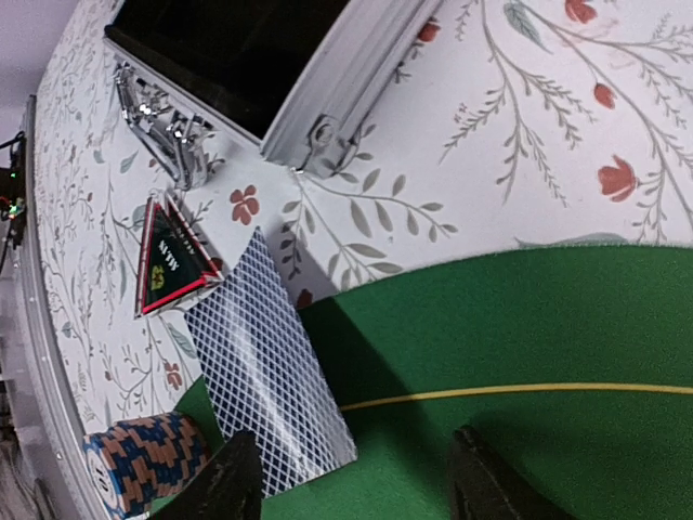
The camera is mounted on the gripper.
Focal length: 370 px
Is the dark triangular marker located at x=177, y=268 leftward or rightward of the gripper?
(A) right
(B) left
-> B
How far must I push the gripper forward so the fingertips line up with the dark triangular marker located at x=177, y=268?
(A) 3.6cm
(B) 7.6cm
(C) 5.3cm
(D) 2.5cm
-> B
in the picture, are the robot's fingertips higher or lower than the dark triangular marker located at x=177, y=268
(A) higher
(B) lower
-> B
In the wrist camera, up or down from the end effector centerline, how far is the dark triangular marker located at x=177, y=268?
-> Up by 1.7cm
